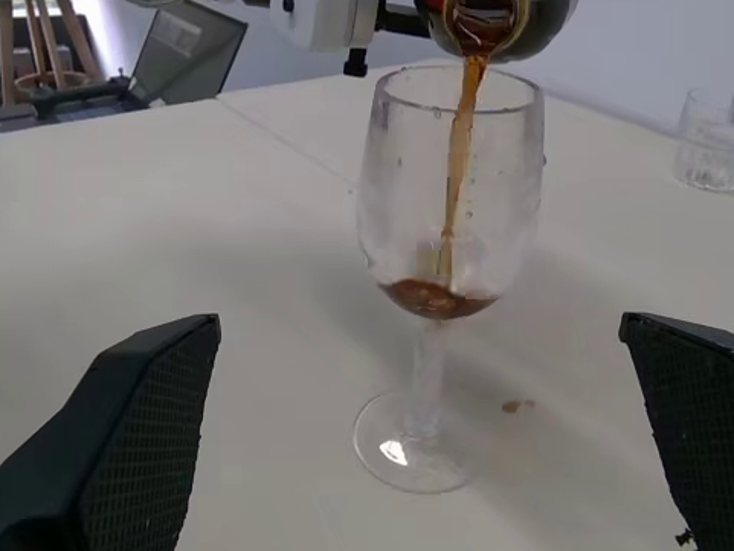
How far would I have to move to get from pixel (150,408) to the drink at (457,153) in a straight line, in cm? Tell me briefly. Roughly 14.5 centimetres in a straight line.
Checking: how far is pixel (719,115) from my camera right now, in cm? Tell me briefly. Its depth is about 54.8 centimetres.
What's the straight distance from pixel (644,293) over to pixel (304,391), in cm? Tell me briefly. Roughly 24.6 centimetres in a straight line.
Find the depth of pixel (656,124). [cm] Tell me briefly. About 66.5 centimetres from the camera.
please estimate depth for the drink at (457,153)
[cm] Tell me briefly. Its depth is about 19.4 centimetres.
